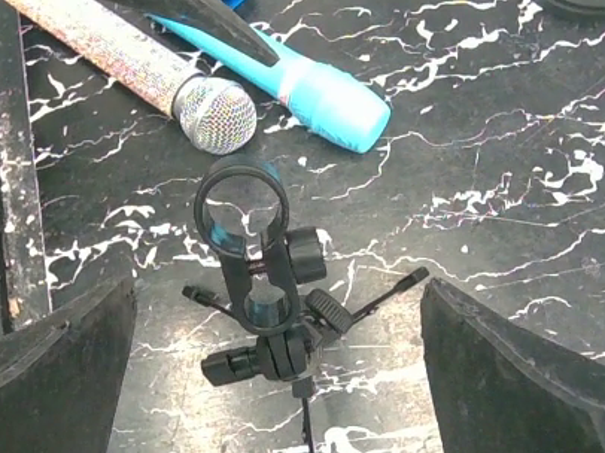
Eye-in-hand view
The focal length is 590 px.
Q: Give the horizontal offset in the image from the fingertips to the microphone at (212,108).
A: Left 1.7 inches
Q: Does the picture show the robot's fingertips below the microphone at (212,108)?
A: Yes
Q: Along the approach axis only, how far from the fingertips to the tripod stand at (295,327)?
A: 0.6 inches
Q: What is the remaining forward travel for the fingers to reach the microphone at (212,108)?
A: 8.5 inches
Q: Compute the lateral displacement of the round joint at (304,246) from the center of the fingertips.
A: Right 0.3 inches
